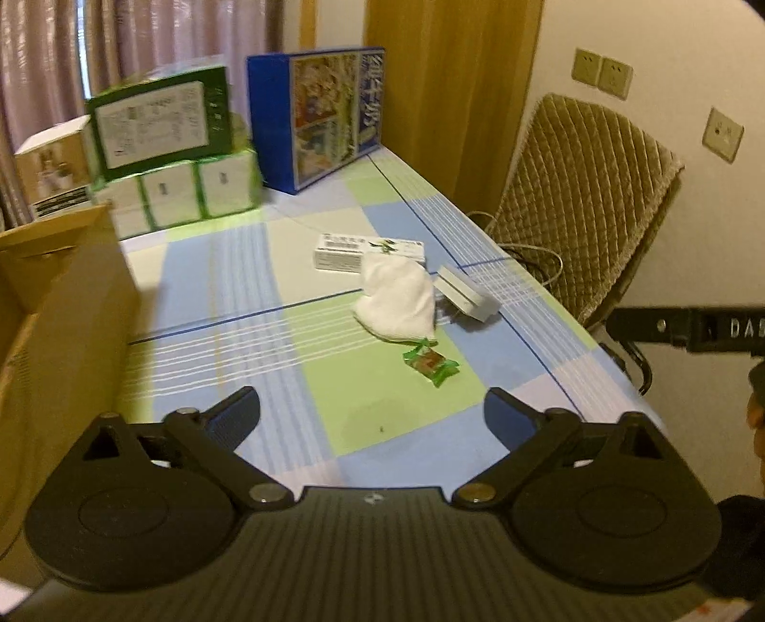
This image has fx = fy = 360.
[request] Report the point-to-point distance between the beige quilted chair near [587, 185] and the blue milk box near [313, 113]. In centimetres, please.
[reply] 63.1 centimeters
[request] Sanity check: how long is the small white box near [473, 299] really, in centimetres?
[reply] 7.1 centimeters
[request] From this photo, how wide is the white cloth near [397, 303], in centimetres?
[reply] 7.3 centimeters
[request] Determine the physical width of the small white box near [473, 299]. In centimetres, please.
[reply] 2.9 centimeters
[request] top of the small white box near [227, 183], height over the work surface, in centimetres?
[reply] 8.5 centimeters
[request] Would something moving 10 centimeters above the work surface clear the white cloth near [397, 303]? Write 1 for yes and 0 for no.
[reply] 1
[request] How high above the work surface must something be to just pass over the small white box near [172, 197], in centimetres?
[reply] 9.0 centimeters
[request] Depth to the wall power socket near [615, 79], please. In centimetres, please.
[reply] 56.7 centimeters
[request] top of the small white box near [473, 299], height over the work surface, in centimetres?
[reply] 5.2 centimeters
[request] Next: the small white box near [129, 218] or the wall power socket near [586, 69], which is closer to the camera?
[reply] the small white box
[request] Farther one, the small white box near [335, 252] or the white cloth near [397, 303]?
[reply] the small white box
